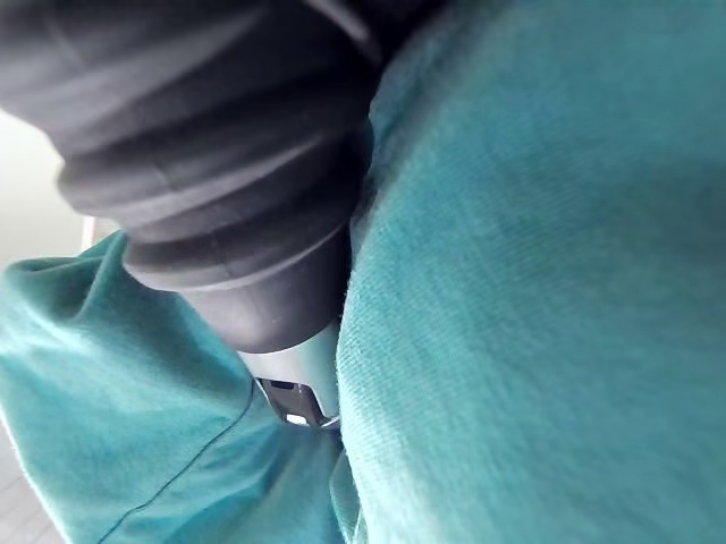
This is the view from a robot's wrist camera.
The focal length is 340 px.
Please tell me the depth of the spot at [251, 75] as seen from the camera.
0.05 m.
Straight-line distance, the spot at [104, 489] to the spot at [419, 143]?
0.12 m.
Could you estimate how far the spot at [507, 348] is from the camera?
0.05 m.
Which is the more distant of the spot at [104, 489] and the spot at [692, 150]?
The spot at [104, 489].
